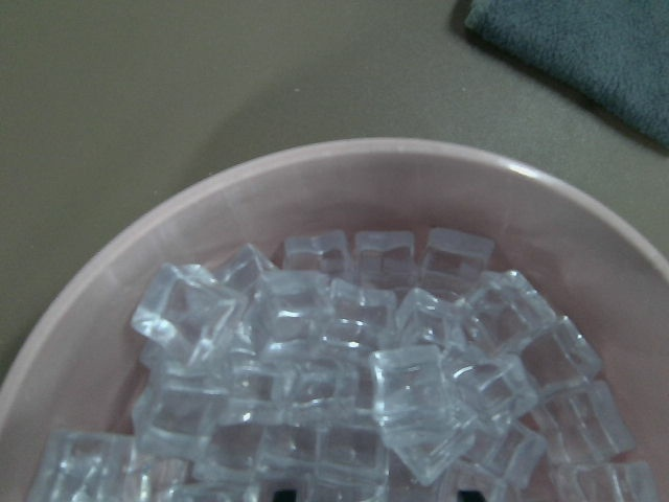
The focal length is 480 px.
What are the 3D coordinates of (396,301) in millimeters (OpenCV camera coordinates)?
(22, 19, 174)

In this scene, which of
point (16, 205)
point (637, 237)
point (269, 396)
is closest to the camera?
point (637, 237)

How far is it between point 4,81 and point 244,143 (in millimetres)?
104

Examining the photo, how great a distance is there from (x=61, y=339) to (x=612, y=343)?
0.163m

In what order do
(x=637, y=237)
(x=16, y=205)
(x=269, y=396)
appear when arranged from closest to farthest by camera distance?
(x=637, y=237) → (x=269, y=396) → (x=16, y=205)

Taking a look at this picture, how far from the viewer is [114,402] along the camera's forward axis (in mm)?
152

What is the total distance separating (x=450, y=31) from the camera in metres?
0.222

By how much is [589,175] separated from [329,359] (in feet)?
0.513

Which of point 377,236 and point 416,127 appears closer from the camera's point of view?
point 377,236

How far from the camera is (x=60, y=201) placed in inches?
8.14

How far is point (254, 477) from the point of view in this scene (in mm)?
155

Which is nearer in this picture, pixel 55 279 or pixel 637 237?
pixel 637 237

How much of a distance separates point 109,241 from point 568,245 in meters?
0.179

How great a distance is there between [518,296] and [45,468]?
15.1cm

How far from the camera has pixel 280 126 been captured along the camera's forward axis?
0.707 feet

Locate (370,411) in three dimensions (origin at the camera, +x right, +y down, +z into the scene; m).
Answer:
(0.012, 0.054, 0.160)

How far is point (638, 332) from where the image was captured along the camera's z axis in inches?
5.75

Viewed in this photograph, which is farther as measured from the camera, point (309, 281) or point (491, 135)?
point (491, 135)

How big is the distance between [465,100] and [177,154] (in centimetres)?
13.3

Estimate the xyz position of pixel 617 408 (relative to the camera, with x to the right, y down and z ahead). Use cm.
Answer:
(9.8, 5.5, 16.7)

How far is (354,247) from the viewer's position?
177 millimetres

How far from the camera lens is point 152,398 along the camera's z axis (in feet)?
0.488

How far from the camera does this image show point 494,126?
0.224 metres
